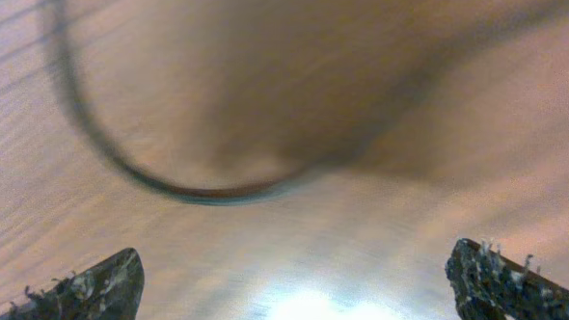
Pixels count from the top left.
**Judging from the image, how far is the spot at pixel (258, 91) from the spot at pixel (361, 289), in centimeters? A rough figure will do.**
About 11 cm.

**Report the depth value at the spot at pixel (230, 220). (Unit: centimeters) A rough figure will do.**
About 16 cm.

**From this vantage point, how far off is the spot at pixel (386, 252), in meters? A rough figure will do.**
About 0.15 m.

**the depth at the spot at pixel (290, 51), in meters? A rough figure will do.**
About 0.15 m.

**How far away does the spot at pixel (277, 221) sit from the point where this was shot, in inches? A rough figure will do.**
About 6 in.

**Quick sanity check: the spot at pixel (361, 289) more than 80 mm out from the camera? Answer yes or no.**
Yes.

